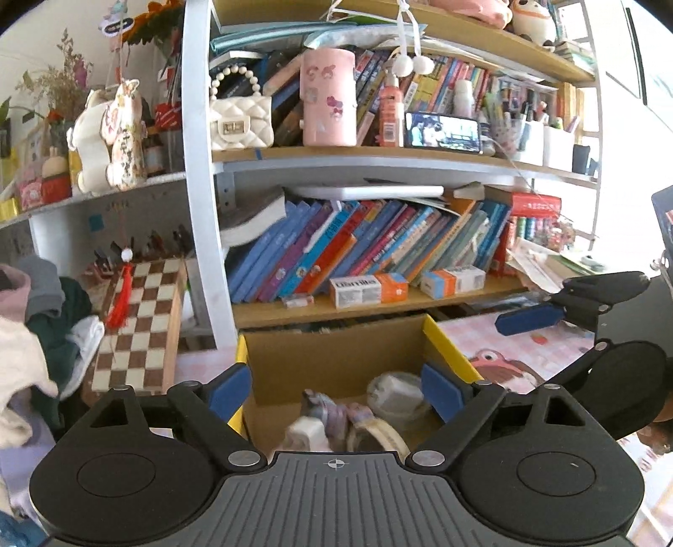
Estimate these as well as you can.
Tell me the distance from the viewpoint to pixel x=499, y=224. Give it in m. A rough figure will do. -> 0.67 m
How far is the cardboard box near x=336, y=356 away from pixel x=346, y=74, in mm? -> 413 mm
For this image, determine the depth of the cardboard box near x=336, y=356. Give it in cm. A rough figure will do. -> 39 cm
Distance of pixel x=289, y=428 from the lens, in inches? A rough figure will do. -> 11 in
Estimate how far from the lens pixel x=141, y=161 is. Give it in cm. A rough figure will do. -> 43 cm
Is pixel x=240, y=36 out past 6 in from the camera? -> yes
